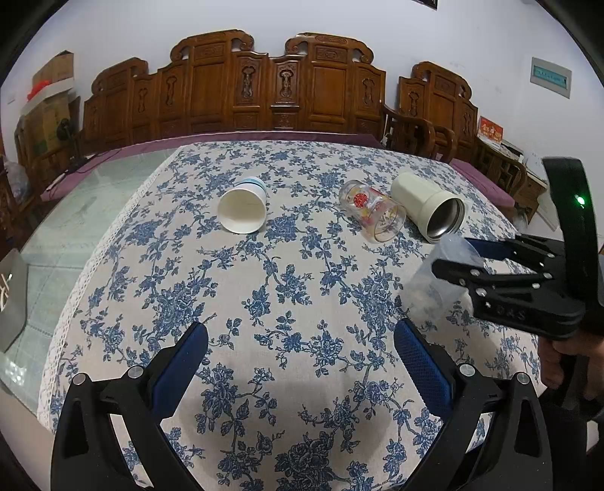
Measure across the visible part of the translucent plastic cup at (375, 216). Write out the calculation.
Physical size ≈ 11.9 cm
Endpoints: (339, 191), (398, 232)
Size in pixels = √((398 - 339)² + (232 - 191)²) = 72 px
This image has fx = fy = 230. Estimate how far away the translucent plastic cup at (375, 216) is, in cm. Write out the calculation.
Distance from the camera = focal length × physical size / size in pixels = 230 × 11.9 / 72 = 38.0 cm
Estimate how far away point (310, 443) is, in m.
0.147
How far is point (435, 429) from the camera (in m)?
0.150
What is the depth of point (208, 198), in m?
0.394
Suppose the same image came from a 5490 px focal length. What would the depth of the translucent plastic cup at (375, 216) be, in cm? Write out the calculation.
Distance from the camera = focal length × physical size / size in pixels = 5490 × 11.9 / 72 = 907.4 cm
